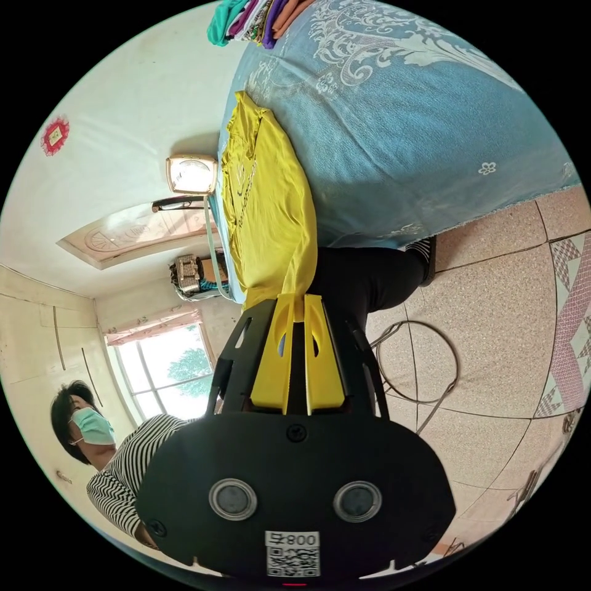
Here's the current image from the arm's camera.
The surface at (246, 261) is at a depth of 0.65 meters.
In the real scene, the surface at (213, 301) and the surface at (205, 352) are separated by 1.06 meters, point to point.
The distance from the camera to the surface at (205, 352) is 3.14 meters.
